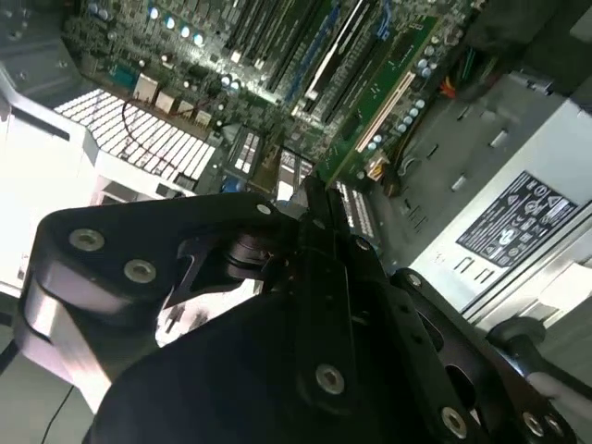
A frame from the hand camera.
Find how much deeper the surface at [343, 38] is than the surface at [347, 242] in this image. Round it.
5 inches
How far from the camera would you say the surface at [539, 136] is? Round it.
9 inches
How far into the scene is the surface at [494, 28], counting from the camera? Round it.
10 inches
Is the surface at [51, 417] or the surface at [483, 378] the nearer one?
The surface at [483, 378]
